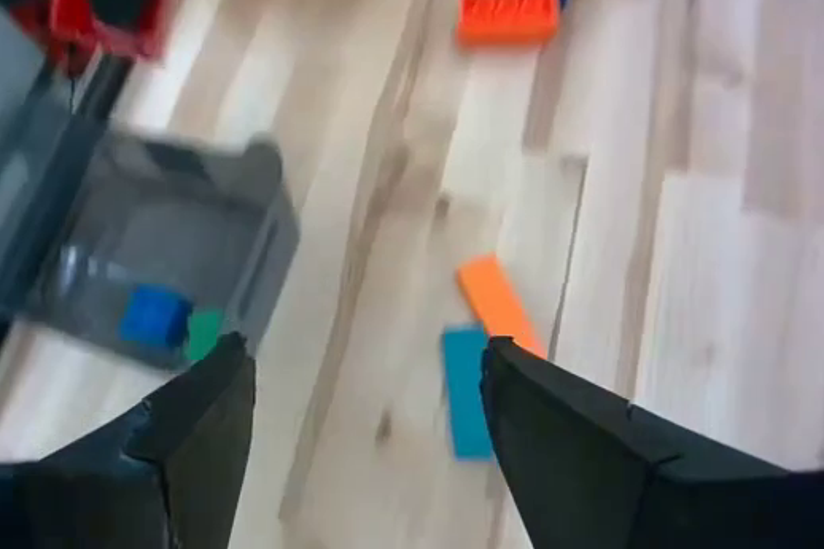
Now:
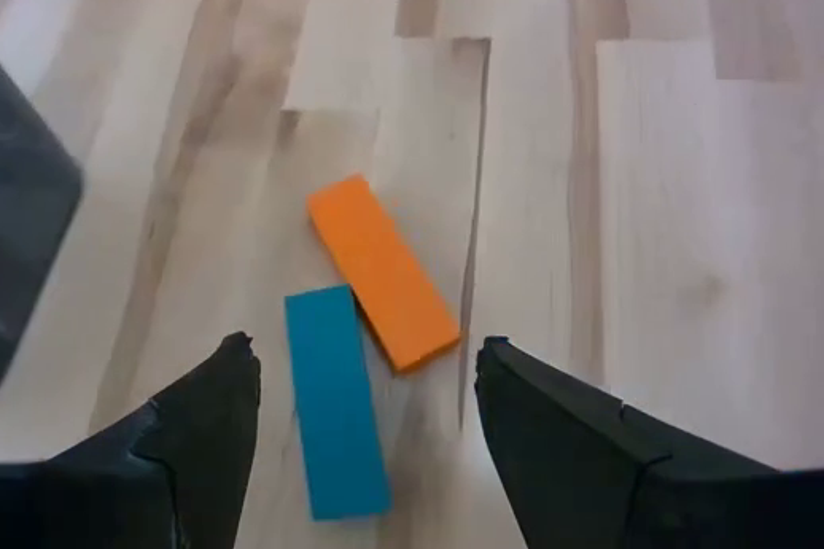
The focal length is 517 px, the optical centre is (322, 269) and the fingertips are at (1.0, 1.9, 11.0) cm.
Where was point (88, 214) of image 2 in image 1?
[303, 253]
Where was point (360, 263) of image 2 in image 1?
[490, 314]
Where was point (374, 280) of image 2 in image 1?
[498, 326]
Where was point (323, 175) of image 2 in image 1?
[468, 248]
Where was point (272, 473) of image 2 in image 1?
[428, 430]
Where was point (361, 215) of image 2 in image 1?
[493, 281]
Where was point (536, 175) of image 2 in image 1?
[607, 267]
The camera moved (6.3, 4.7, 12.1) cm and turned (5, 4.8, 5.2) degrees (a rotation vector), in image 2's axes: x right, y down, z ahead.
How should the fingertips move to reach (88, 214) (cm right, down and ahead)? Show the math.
In image 1: (303, 253)
Lens distortion: small
Without the rotation = (303, 253) rotated by (-5, -4.8, -5.2) degrees = (260, 302)
Shift in x = 260 - 88 = 172 px
Pixels from centre = 260 - 322 = -62 px
Depth = (focal length * move right - pixels from centre * move ahead) / shift = (517 * 6.3 - (-62) * 12.1) / 172 = (3257.1 - (-750.2)) / 172 = 4007.3 / 172 = 23.3 cm
Right of the camera = (x - centre x) * depth / focal length = (88 - 322) * 23.3 / 517 = -10.5 cm
Down from the camera = (y - centre y) * depth / focal length = (214 - 269) * 23.3 / 517 = -2.5 cm
Offset = (right, down, depth) - fingertips = (-10.5, -2.5, 23.3) - (1.0, 1.9, 11.0) = (-11.5, -4.4, 12.3) cm
Would the fingertips close on that exact spot? no
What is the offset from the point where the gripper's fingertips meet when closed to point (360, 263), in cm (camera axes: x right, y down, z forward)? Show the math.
In image 1: (490, 314)
Lens distortion: small
Without the rotation = (490, 314) rotated by (-5, -4.8, -5.2) degrees = (450, 345)
Shift in x = 450 - 360 = 90 px
Pixels from centre = 450 - 322 = 128 px
Depth = (focal length * move right - pixels from centre * move ahead) / shift = (517 * 6.3 - 128 * 12.1) / 90 = (3257.1 - 1548.8) / 90 = 1708.3 / 90 = 19.0 cm
Right of the camera = (x - centre x) * depth / focal length = (360 - 322) * 19.0 / 517 = 1.4 cm
Down from the camera = (y - centre y) * depth / focal length = (263 - 269) * 19.0 / 517 = -0.2 cm
Offset = (right, down, depth) - fingertips = (1.4, -0.2, 19.0) - (1.0, 1.9, 11.0) = (0.4, -2.1, 8.0) cm
Would the fingertips close on that exact spot? no
